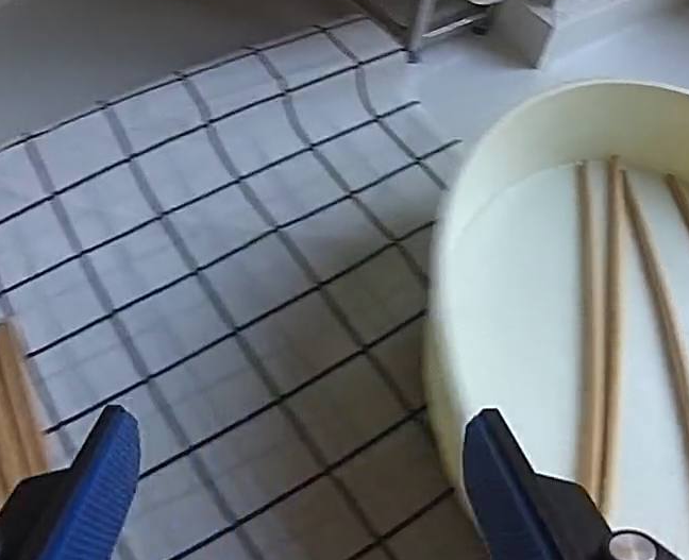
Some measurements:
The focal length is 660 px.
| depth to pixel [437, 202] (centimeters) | 35 |
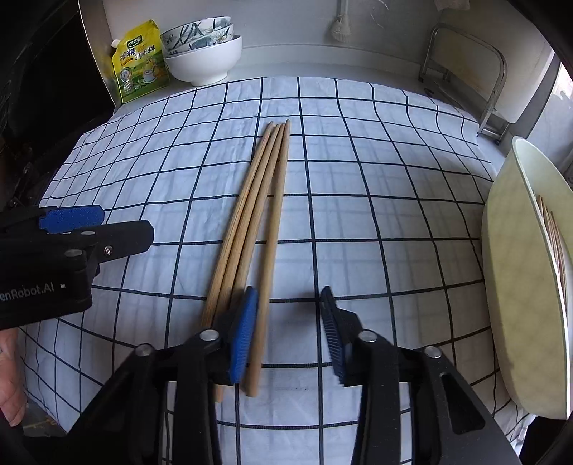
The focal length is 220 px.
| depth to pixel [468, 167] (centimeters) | 18 |
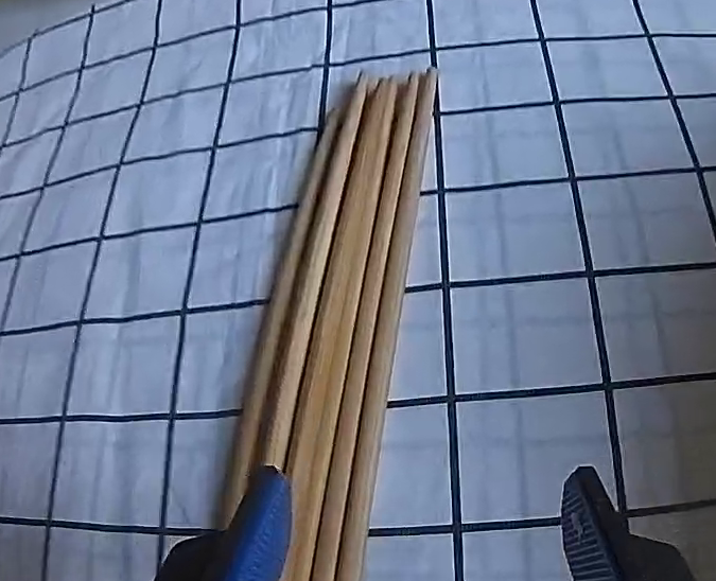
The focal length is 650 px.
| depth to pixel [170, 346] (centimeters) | 23 |
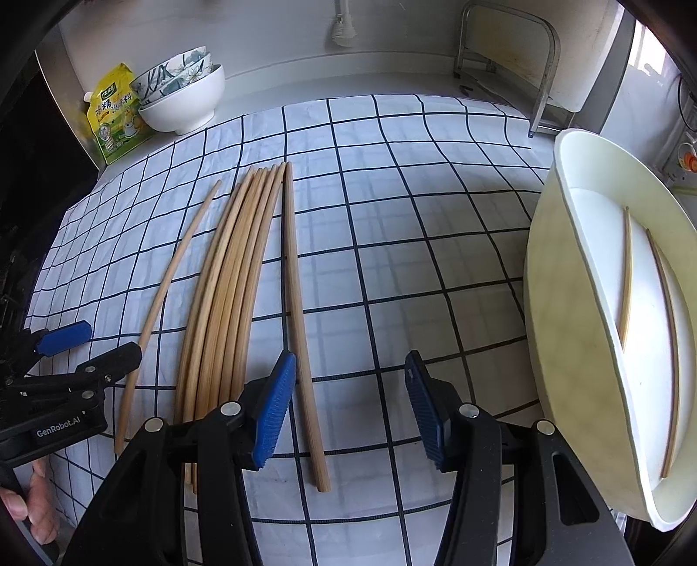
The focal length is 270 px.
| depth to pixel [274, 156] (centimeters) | 22 |
